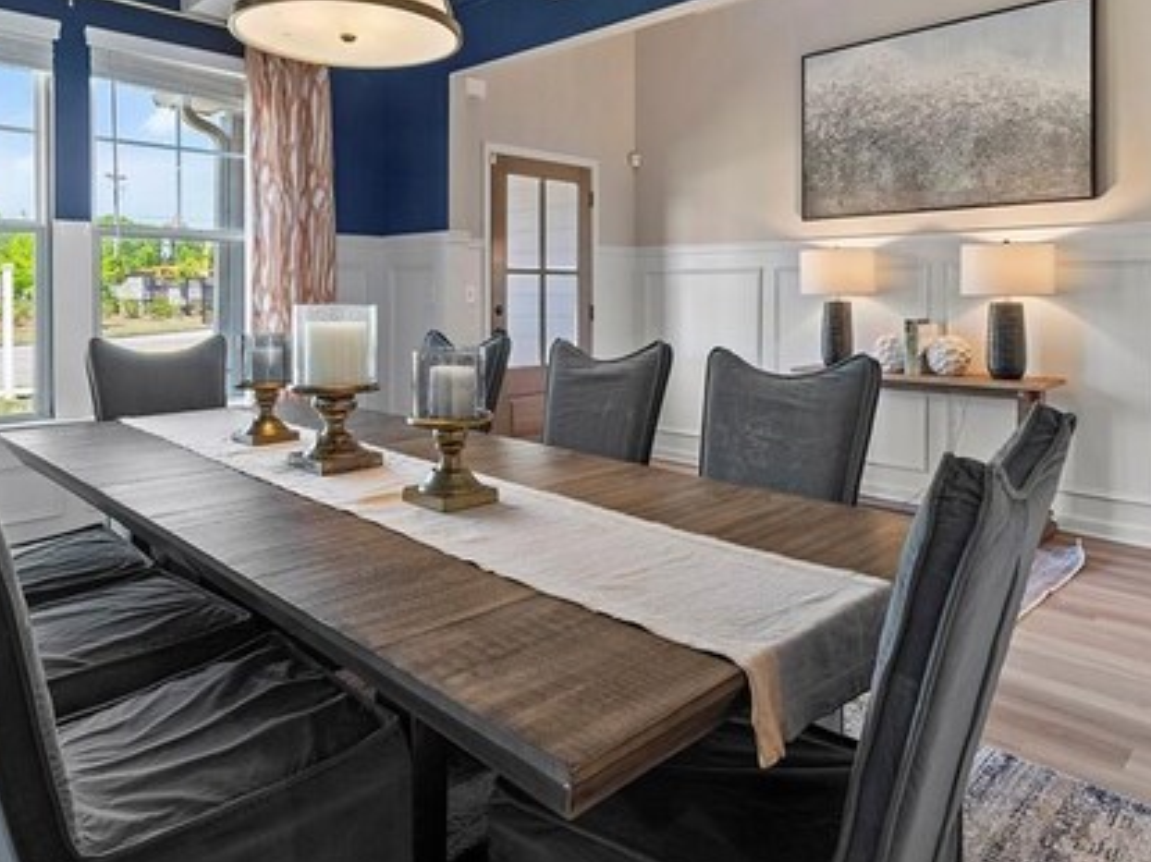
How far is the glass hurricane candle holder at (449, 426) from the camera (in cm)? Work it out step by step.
Opposite edges: (461, 348), (449, 513)
Real span ≈ 31.7 cm
Span in the image = √((461 − 449)² + (513 − 348)²) = 165 px
Focal length ≈ 840 px
Distance = focal length × real span ÷ span in the image = 840 × 31.7 ÷ 165 = 161.4 cm
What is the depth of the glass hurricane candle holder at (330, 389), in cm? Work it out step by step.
Opposite edges: (335, 303), (335, 475)
Real span ≈ 38.5 cm
Span in the image = 475 − 303 = 172 px
Distance = focal length × real span ÷ span in the image = 840 × 38.5 ÷ 172 = 188.0 cm
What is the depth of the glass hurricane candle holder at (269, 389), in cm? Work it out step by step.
Opposite edges: (257, 333), (267, 445)
Real span ≈ 30.7 cm
Span in the image = √((267 − 257)² + (445 − 333)²) = 112 px
Distance = focal length × real span ÷ span in the image = 840 × 30.7 ÷ 112 = 230.2 cm
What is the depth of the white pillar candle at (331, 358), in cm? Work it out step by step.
Opposite edges: (300, 354), (373, 354)
Real span ≈ 16.3 cm
Span in the image = 373 − 300 = 73 px
Distance = focal length × real span ÷ span in the image = 840 × 16.3 ÷ 73 = 187.6 cm
